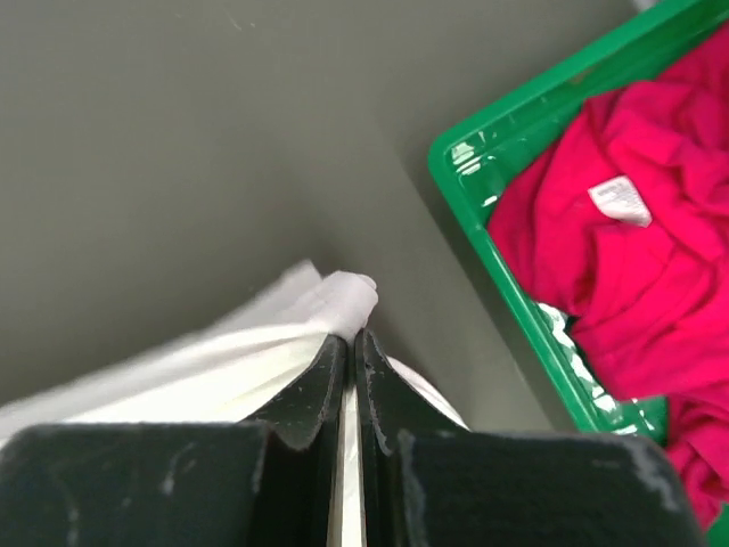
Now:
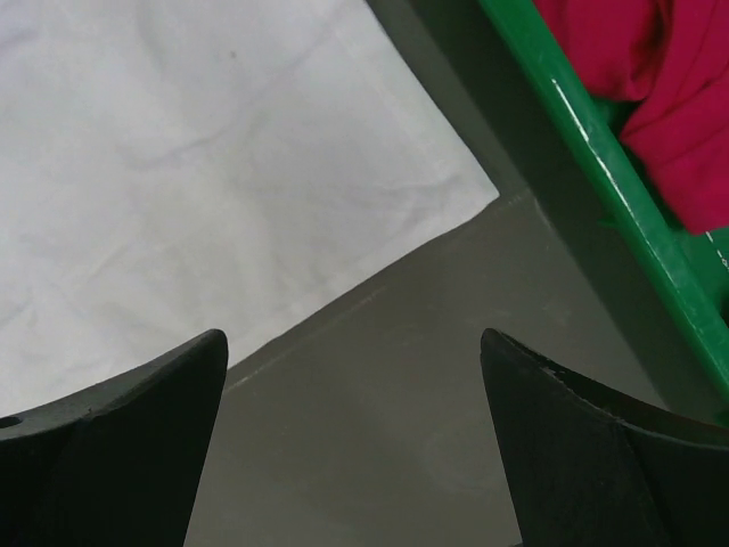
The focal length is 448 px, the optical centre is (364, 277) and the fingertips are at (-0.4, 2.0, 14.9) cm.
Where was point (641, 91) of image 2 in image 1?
[581, 310]
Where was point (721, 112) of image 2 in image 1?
[633, 327]
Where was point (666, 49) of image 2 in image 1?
[597, 285]
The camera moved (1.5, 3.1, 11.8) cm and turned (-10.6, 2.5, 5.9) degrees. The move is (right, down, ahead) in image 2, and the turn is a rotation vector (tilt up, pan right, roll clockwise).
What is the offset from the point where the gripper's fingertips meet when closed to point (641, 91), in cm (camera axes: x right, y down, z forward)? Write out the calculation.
Same point in image 1: (581, 310)
Lens distortion: small
With the camera's turn undone = (581, 310) rotated by (10.6, -2.5, -5.9) degrees = (557, 206)
Parallax in y = 206 - 91 = 115 px
Pixels from centre = 206 - 277 = -71 px
Depth = (focal length * move down - pixels from centre * move ahead) / parallax = (448 * 3.1 - (-71) * 11.8) / 115 = (1388.8 - (-837.8)) / 115 = 2226.6 / 115 = 19.4 cm
Right of the camera: about 12.2 cm
Down from the camera: about -8.2 cm
Offset = (right, down, depth) - fingertips = (12.2, -8.2, 19.4) - (-0.4, 2.0, 14.9) = (12.6, -10.2, 4.5) cm
Between the fingers? no
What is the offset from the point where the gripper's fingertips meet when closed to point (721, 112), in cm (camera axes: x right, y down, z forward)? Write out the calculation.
Same point in image 1: (633, 327)
Lens distortion: small
With the camera's turn undone = (633, 327) rotated by (10.6, -2.5, -5.9) degrees = (607, 217)
Parallax in x = 607 - 721 = -114 px
Pixels from centre = 607 - 364 = 243 px
Depth = (focal length * move right - pixels from centre * move ahead) / parallax = (448 * 1.5 - 243 * 11.8) / (-114) = (672 - 2867.4) / (-114) = -2195.4 / (-114) = 19.3 cm
Right of the camera: about 15.6 cm
Down from the camera: about -7.2 cm
Offset = (right, down, depth) - fingertips = (15.6, -7.2, 19.3) - (-0.4, 2.0, 14.9) = (16.0, -9.2, 4.4) cm
Between the fingers? no
